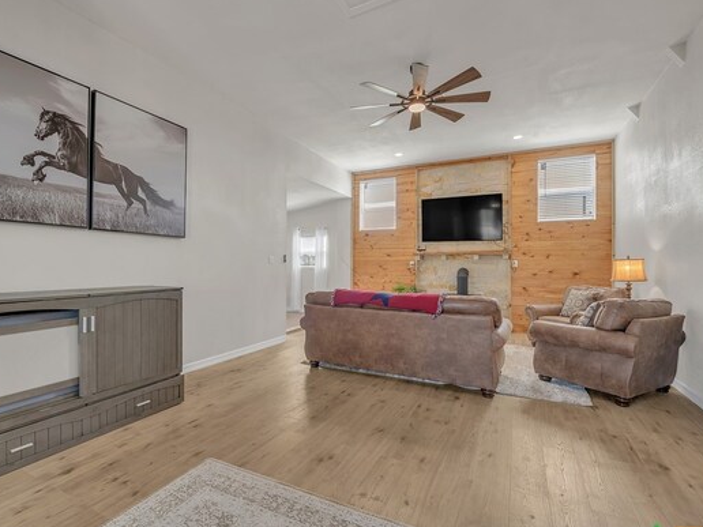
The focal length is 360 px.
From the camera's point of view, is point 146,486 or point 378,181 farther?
point 378,181

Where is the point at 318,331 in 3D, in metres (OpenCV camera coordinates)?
(-0.37, 0.73, 3.85)

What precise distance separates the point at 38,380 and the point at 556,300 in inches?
266

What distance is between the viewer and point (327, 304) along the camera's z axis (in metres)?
3.84

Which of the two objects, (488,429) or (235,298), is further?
(235,298)

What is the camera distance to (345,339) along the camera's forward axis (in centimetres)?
372

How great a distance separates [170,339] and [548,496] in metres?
2.60

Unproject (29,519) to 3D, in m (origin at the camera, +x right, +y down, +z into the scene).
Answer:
(-1.41, 1.12, 1.47)

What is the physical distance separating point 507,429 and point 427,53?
323 centimetres

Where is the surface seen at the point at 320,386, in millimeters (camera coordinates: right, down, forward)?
(-295, 1143, 3340)

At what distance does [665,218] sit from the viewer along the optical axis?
155 inches

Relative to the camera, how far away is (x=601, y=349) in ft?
10.1

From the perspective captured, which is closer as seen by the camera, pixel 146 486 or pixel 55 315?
pixel 146 486

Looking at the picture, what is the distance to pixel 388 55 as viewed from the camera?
3.47 meters

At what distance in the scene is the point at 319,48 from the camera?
3.35m

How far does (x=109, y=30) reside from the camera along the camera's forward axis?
297 cm

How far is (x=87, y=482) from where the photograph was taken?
1741mm

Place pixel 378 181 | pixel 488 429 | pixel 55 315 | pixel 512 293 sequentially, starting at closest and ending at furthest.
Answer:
1. pixel 55 315
2. pixel 488 429
3. pixel 512 293
4. pixel 378 181

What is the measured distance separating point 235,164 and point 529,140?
457 centimetres

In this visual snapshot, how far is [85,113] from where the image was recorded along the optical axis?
2725mm

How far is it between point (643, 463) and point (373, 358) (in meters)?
2.05

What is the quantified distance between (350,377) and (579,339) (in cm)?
203

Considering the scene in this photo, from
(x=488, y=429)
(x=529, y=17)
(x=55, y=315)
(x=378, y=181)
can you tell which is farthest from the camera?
(x=378, y=181)
